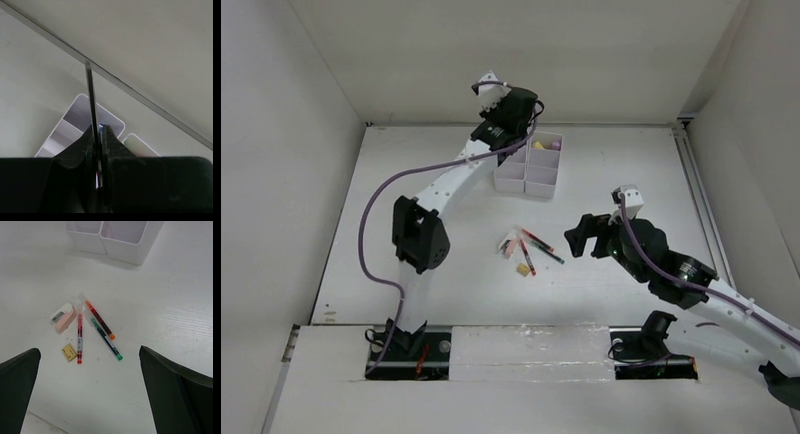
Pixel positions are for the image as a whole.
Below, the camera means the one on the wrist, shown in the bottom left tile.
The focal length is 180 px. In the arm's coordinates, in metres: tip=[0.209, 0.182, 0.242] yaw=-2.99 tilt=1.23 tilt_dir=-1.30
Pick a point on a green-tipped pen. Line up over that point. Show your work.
Green-tipped pen: at (107, 340)
Spot straight below the gripper: (128, 373)
Offset right in the picture ~ -0.038 m
Offset up in the picture ~ 0.071 m
Picture right, in the arm's axes = (cos(yaw), sin(yaw)) = (cos(-2.99), sin(-2.99)) = (-0.989, -0.151)
Picture up, in the arm's axes = (-sin(yaw), cos(yaw)) = (0.151, -0.989)
Move = offset right * picture right + offset up * picture up = -0.038 * (-0.989, -0.151) + 0.071 * (0.151, -0.989) = (0.048, -0.064) m
Target = tip + move = (0.209, 0.182) + (0.048, -0.064) = (0.257, 0.118) m
Distance to move = sqrt(0.048**2 + (-0.064)**2) = 0.080 m
Lined up before moving (within 0.02 m)? 0.080 >= 0.02, so no
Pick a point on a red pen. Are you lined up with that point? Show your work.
Red pen: at (79, 339)
Spot straight below the gripper: (128, 373)
Offset right in the picture ~ -0.102 m
Offset up in the picture ~ 0.077 m
Picture right, in the arm's axes = (cos(yaw), sin(yaw)) = (cos(-2.99), sin(-2.99)) = (-0.989, -0.151)
Picture up, in the arm's axes = (-sin(yaw), cos(yaw)) = (0.151, -0.989)
Move = offset right * picture right + offset up * picture up = -0.102 * (-0.989, -0.151) + 0.077 * (0.151, -0.989) = (0.113, -0.061) m
Target = tip + move = (0.209, 0.182) + (0.113, -0.061) = (0.322, 0.121) m
Distance to move = sqrt(0.113**2 + (-0.061)**2) = 0.128 m
Lined up (within 0.02 m)? 0.128 >= 0.02, so no
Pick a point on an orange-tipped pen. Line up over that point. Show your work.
Orange-tipped pen: at (100, 321)
Spot straight below the gripper: (128, 373)
Offset right in the picture ~ -0.052 m
Offset up in the picture ~ 0.115 m
Picture right, in the arm's axes = (cos(yaw), sin(yaw)) = (cos(-2.99), sin(-2.99)) = (-0.989, -0.151)
Picture up, in the arm's axes = (-sin(yaw), cos(yaw)) = (0.151, -0.989)
Move = offset right * picture right + offset up * picture up = -0.052 * (-0.989, -0.151) + 0.115 * (0.151, -0.989) = (0.069, -0.106) m
Target = tip + move = (0.209, 0.182) + (0.069, -0.106) = (0.278, 0.076) m
Distance to move = sqrt(0.069**2 + (-0.106)**2) = 0.126 m
Lined up before moving (within 0.02 m)? 0.126 >= 0.02, so no
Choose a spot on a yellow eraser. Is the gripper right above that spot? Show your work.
Yellow eraser: at (69, 352)
Spot straight below the gripper: (128, 373)
Offset right in the picture ~ -0.122 m
Offset up in the picture ~ 0.048 m
Picture right, in the arm's axes = (cos(yaw), sin(yaw)) = (cos(-2.99), sin(-2.99)) = (-0.989, -0.151)
Picture up, in the arm's axes = (-sin(yaw), cos(yaw)) = (0.151, -0.989)
Move = offset right * picture right + offset up * picture up = -0.122 * (-0.989, -0.151) + 0.048 * (0.151, -0.989) = (0.128, -0.029) m
Target = tip + move = (0.209, 0.182) + (0.128, -0.029) = (0.337, 0.153) m
Distance to move = sqrt(0.128**2 + (-0.029)**2) = 0.131 m
Lined up (within 0.02 m)? 0.131 >= 0.02, so no
